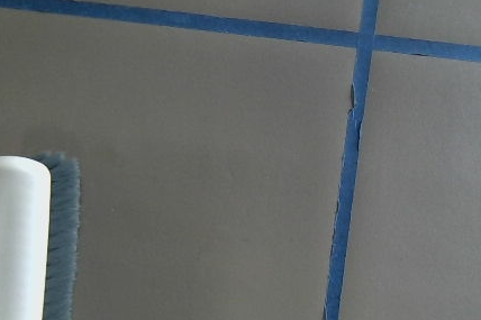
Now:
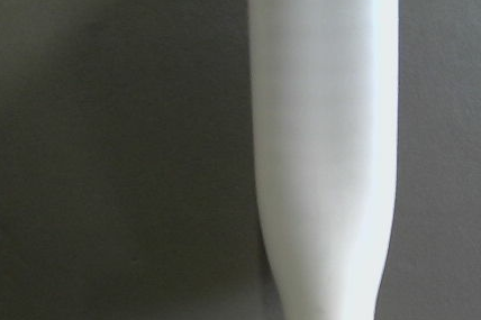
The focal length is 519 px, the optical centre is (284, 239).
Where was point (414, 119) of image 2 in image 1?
[83, 308]
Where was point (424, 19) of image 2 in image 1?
[96, 255]
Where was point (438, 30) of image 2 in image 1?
[103, 263]
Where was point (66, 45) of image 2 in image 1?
out of view
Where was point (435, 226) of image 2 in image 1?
out of view
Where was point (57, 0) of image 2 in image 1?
out of view
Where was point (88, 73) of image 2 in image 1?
out of view
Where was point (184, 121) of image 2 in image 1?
out of view
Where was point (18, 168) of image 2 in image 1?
out of view
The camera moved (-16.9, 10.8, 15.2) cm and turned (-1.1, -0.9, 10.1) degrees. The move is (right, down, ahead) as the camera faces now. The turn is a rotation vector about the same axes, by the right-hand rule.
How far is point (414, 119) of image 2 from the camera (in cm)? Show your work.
Same point in image 1: (83, 308)
Lens distortion: small
Corrected for the turn = (83, 308) rotated by (1.1, 0.9, -10.1) degrees = (107, 331)
Parallax in x = 107 - 414 = -307 px
Pixels from centre = 107 - 284 = -177 px
Depth = (focal length · move right - pixels from centre · move ahead) / parallax = (519 · (-16.9) - (-177) · 15.2) / (-307) = (-8771.1 - (-2690.4)) / (-307) = -6080.7 / (-307) = 19.8 cm
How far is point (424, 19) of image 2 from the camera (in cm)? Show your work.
Same point in image 1: (96, 255)
Lens distortion: small
Corrected for the turn = (96, 255) rotated by (1.1, 0.9, -10.1) degrees = (110, 277)
Parallax in x = 110 - 424 = -314 px
Pixels from centre = 110 - 284 = -174 px
Depth = (focal length · move right - pixels from centre · move ahead) / parallax = (519 · (-16.9) - (-174) · 15.2) / (-314) = (-8771.1 - (-2644.8)) / (-314) = -6126.3 / (-314) = 19.5 cm
